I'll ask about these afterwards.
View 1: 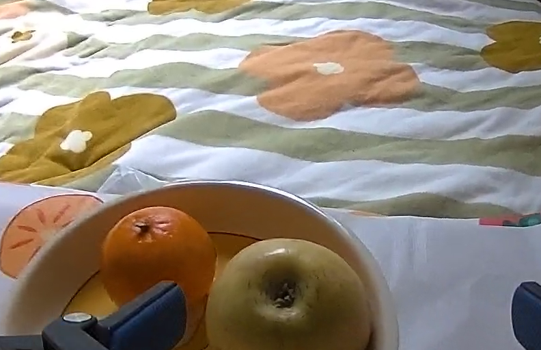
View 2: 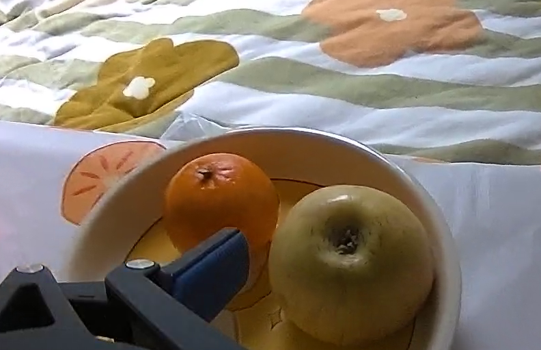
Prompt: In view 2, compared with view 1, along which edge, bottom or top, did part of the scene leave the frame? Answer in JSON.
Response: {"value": "top"}

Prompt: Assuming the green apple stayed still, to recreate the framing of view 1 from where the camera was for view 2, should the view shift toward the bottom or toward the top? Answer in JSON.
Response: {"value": "toward the top"}

